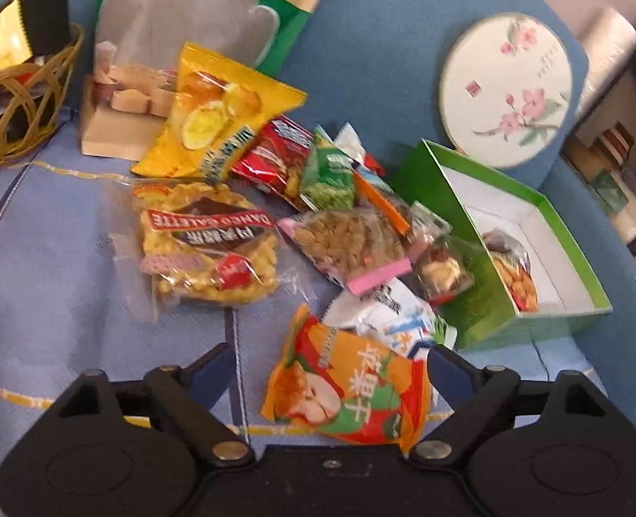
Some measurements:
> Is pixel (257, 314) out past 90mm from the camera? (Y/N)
Y
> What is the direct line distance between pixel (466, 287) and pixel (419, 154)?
They're about 157mm apart.
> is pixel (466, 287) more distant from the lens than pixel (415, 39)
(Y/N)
N
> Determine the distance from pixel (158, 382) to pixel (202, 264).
approx 94mm
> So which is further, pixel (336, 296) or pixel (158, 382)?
Pixel (336, 296) lies farther out.
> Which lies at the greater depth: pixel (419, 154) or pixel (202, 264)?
That would be pixel (419, 154).
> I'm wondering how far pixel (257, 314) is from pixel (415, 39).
~293mm
